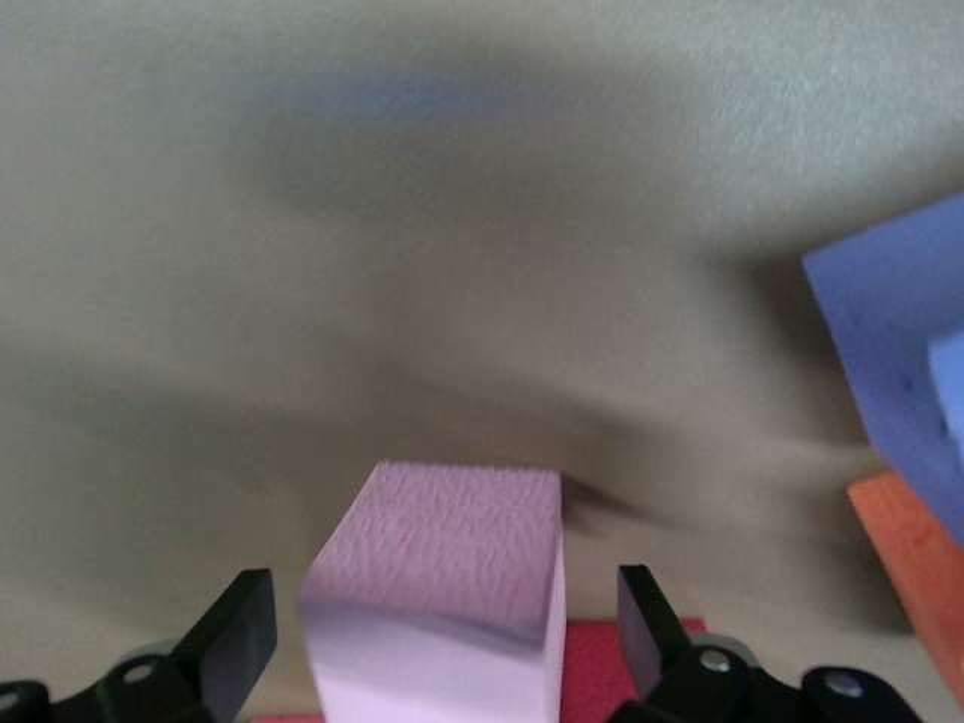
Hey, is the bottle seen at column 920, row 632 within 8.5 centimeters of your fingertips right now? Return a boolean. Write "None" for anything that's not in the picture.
None

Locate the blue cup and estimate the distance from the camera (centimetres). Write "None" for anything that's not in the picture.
None

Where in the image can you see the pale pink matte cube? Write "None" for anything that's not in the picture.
column 437, row 618

